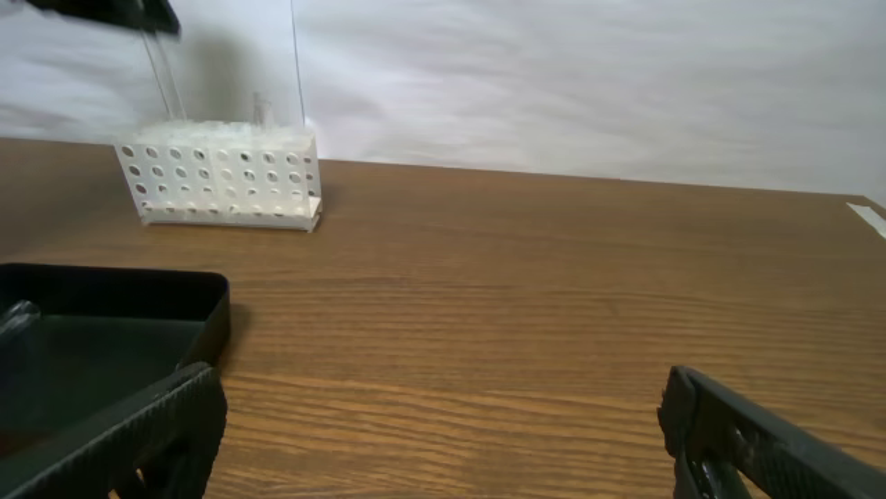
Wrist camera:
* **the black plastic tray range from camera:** 13.2 inches
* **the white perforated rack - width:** 4.0 inches
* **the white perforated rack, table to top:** 3.6 inches
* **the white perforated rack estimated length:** 7.5 inches
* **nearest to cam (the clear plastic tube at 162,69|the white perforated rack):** The white perforated rack
